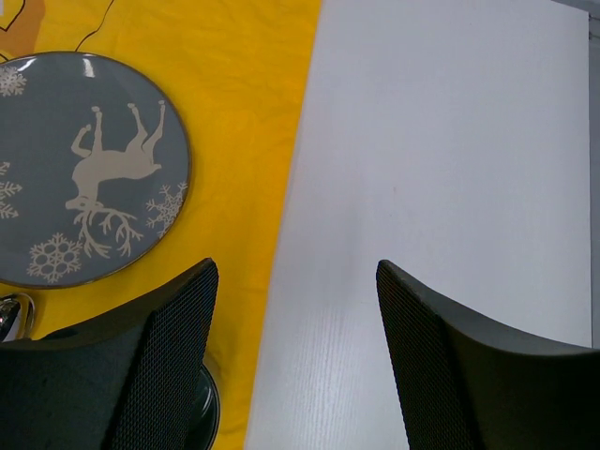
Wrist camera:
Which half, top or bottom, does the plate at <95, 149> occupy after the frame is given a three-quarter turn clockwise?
bottom

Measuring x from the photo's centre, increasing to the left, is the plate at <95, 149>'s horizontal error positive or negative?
positive

